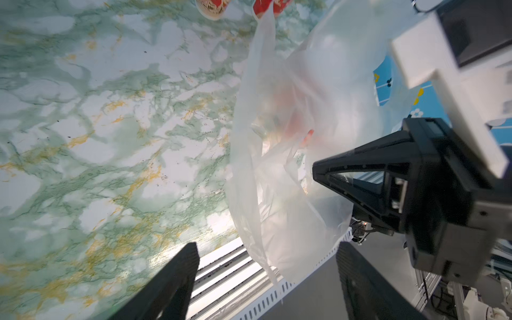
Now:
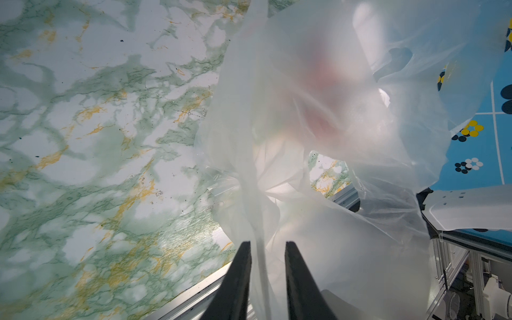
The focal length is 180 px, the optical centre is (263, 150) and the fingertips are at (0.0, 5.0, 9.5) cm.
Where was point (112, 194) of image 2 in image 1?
[125, 174]
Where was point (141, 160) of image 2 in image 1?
[152, 147]
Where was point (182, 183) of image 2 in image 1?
[184, 171]
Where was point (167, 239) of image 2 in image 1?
[168, 218]
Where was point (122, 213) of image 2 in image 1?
[131, 191]
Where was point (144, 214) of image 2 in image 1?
[150, 194]
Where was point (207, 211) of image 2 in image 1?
[204, 197]
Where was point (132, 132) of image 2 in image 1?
[146, 124]
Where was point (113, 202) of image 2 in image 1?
[125, 181]
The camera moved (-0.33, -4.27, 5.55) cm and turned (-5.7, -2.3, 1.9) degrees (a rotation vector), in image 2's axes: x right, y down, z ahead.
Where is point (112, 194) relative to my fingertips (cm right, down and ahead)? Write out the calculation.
Match in image 1: (125, 174)
Lens distortion: small
Without the rotation = (125, 174) rotated by (5.7, 2.3, -1.9) degrees = (138, 160)
Disparity in y = 160 - 194 = -34 px
Pixels from centre = 160 - 150 = 10 px
Depth = (focal length · move down - pixels from centre · move ahead) / disparity = (180 · (-4.27) - 10 · 5.55) / (-34) = (-768.6 - 55.5) / (-34) = -824.1 / (-34) = 24.2 cm
Right of the camera ≈ -20.6 cm
Down from the camera ≈ 5.6 cm
From the fingertips = (right, down, depth) - fingertips = (-20.6, 5.6, 24.2) - (0.0, 5.0, 9.5) = (-20.6, 0.6, 14.7) cm
Would closing now pinch that exact spot? no
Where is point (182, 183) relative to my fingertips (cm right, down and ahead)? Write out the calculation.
Match in image 1: (184, 171)
Lens distortion: small
Without the rotation = (184, 171) rotated by (5.7, 2.3, -1.9) degrees = (193, 155)
Disparity in y = 155 - 183 = -28 px
Pixels from centre = 155 - 150 = 5 px
Depth = (focal length · move down - pixels from centre · move ahead) / disparity = (180 · (-4.27) - 5 · 5.55) / (-28) = (-768.6 - 27.75) / (-28) = -796.35 / (-28) = 28.4 cm
Right of the camera ≈ -12.9 cm
Down from the camera ≈ 5.0 cm
From the fingertips = (right, down, depth) - fingertips = (-12.9, 5.0, 28.4) - (0.0, 5.0, 9.5) = (-12.9, 0.0, 18.9) cm
Would closing now pinch that exact spot? no
